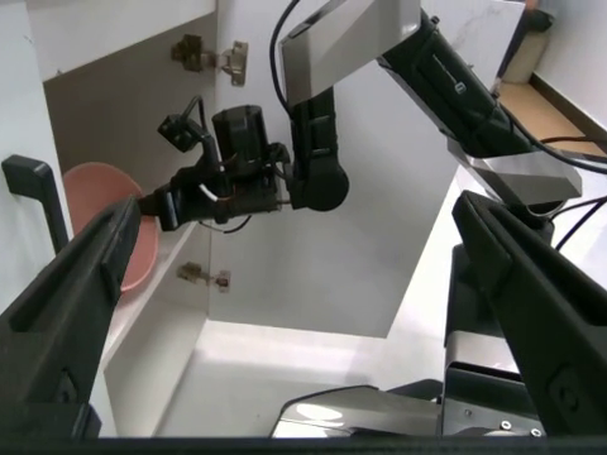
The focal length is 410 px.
**Question:** Report the depth value at the spot at (251, 157). I need it in inches.
**Answer:** 18.4

**Question:** Could you estimate how far the spot at (380, 86) is from the camera? I need it in inches.
**Answer:** 24.4

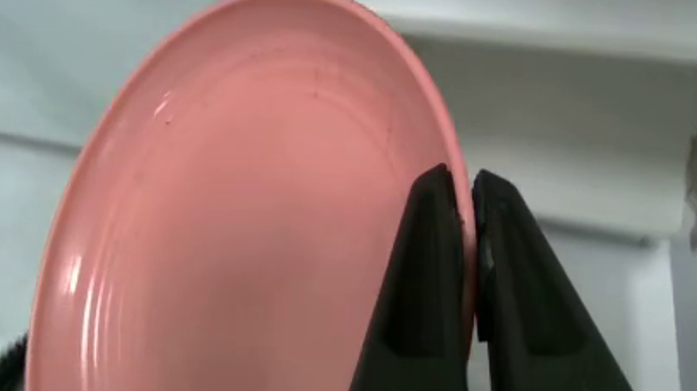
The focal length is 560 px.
**Question:** Report the depth value at the spot at (622, 318). I need it in inches.
**Answer:** 23.7

**Question:** Could you estimate how far the spot at (330, 326) is from the camera? I need it in inches.
**Answer:** 5.8

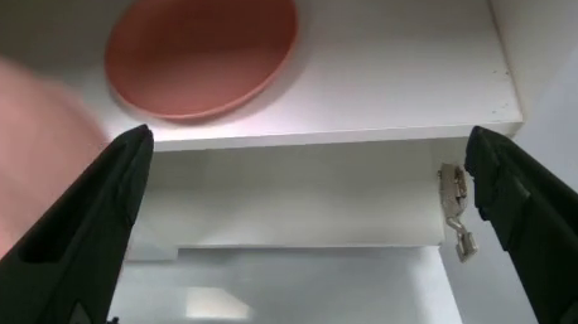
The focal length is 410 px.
**Question:** Report the depth value at the spot at (208, 58). I need it in inches.
**Answer:** 12.4

**Question:** Could you estimate how far the spot at (293, 188) is from the camera? I need it in inches.
**Answer:** 22.1

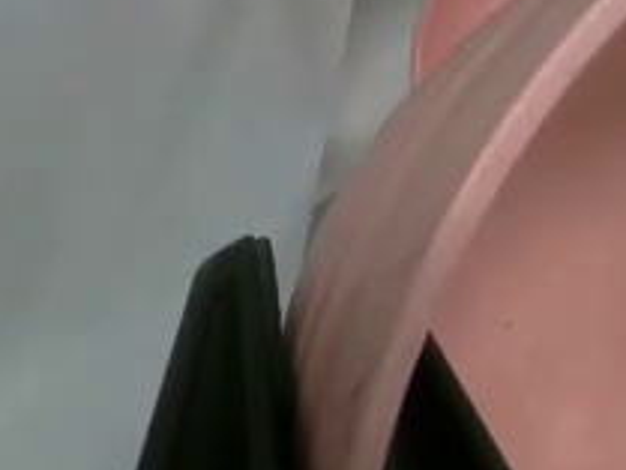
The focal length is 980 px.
**Question:** Report the depth value at the spot at (106, 115). I need it in inches.
**Answer:** 8.0

**Question:** Could you estimate how far the spot at (498, 315) is from the camera? I need it in inches.
**Answer:** 6.1

